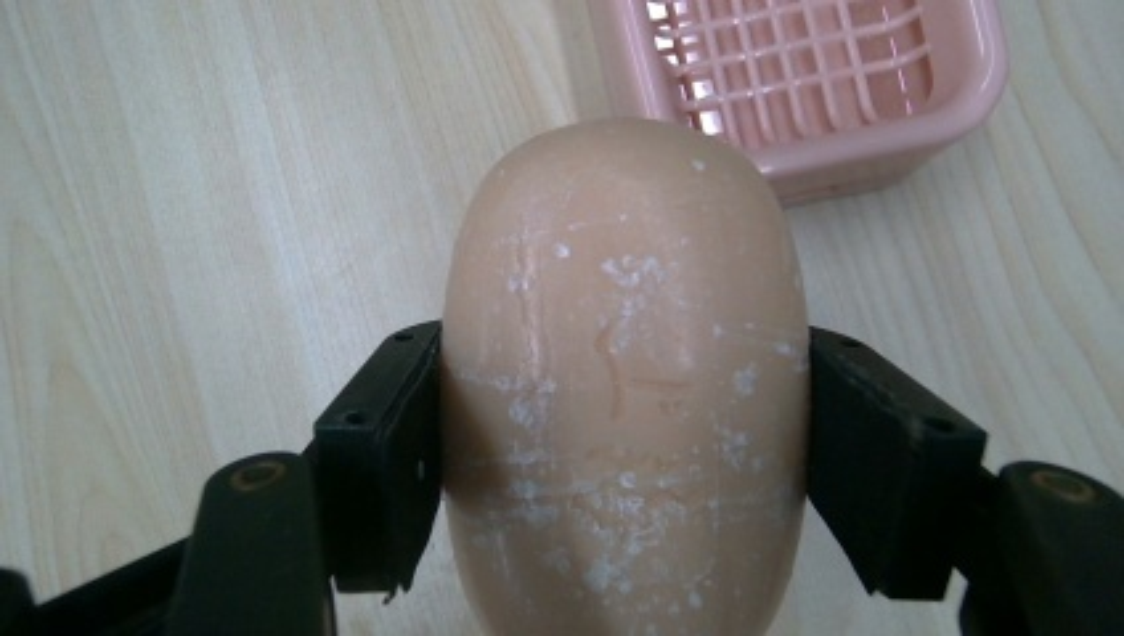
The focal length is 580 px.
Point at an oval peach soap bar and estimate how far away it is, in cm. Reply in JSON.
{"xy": [626, 337], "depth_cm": 7.0}
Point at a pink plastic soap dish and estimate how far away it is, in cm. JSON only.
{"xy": [841, 86], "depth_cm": 13.8}
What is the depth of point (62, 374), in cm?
16.5
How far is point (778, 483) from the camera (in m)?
0.077
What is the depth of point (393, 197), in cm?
16.4
